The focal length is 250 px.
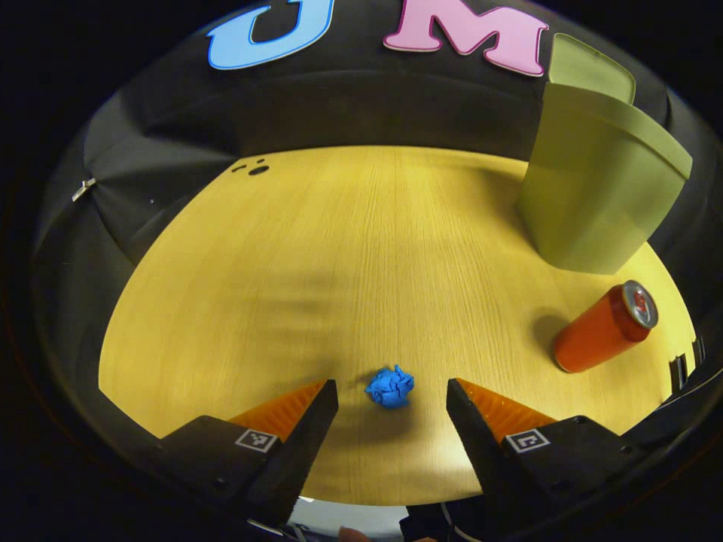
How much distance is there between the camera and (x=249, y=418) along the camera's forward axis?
8.4 centimetres

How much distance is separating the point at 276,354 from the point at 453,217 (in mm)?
297

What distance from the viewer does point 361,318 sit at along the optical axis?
22.2cm

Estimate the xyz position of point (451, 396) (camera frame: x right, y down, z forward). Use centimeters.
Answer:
(5.3, 8.7, 12.0)

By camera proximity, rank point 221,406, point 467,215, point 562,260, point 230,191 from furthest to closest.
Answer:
1. point 230,191
2. point 467,215
3. point 562,260
4. point 221,406

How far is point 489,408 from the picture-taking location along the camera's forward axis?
0.288ft

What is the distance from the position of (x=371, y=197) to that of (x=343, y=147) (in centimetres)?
27.2

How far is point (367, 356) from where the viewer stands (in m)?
0.20

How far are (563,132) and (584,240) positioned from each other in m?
0.16

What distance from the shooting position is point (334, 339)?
208 millimetres

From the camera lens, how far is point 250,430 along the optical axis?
6.7cm

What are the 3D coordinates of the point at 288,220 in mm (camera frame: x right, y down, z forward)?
(-106, -82, 329)

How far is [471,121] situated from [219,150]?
0.62m

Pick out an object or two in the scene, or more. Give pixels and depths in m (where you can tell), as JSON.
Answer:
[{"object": "garbage bin", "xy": [596, 189]}, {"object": "crumpled paper", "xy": [389, 387], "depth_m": 0.163}, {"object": "wooden desktop", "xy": [327, 256], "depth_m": 0.277}]

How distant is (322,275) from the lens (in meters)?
0.26

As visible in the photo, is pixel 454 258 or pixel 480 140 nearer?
pixel 454 258

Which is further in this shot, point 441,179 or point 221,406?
point 441,179

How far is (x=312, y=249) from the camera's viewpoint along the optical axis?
28.7 cm
